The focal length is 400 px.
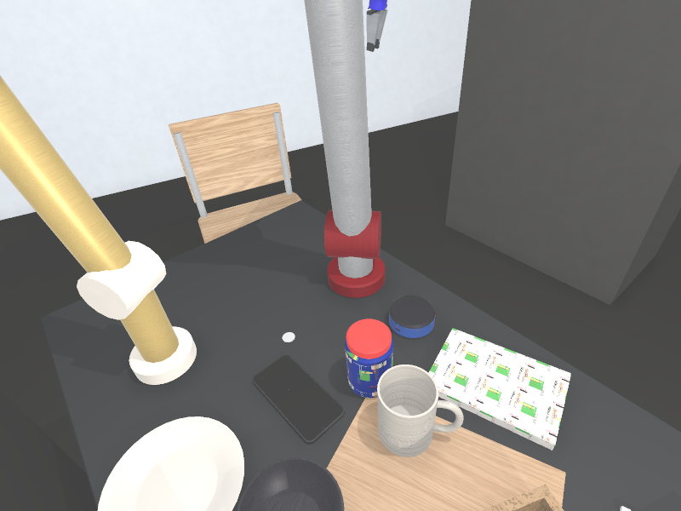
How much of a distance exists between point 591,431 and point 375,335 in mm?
337

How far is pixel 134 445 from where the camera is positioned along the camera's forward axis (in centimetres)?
57.8

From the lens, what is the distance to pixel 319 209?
8.346 feet

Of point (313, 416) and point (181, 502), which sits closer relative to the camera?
point (181, 502)

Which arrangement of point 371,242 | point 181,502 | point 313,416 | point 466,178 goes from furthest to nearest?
point 466,178
point 371,242
point 313,416
point 181,502

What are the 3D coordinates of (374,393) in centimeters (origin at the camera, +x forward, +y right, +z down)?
(62.3, 5.3, 21.7)

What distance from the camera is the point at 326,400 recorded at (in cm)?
63.0

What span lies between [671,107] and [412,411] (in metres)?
1.371

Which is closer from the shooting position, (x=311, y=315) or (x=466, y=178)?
(x=311, y=315)

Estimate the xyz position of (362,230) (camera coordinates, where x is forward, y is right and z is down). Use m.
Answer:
(0.743, 0.041, -0.047)

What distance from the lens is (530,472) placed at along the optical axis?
21.01 inches

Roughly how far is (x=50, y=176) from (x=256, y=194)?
2.292 metres

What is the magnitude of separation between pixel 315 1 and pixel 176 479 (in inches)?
25.69

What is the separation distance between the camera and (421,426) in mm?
514

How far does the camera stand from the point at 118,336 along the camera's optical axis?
0.779 metres

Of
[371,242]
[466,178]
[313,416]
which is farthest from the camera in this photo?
[466,178]

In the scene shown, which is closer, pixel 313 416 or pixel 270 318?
pixel 313 416

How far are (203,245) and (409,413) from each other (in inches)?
25.94

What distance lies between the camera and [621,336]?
5.260ft

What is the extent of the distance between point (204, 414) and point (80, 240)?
0.321 m

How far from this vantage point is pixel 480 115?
1.819 meters

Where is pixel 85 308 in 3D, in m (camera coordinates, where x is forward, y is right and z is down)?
(0.850, -0.546, 0.114)

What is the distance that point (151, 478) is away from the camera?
557 millimetres
